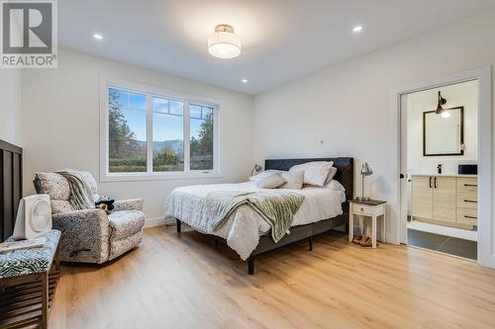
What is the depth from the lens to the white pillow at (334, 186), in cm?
346.1
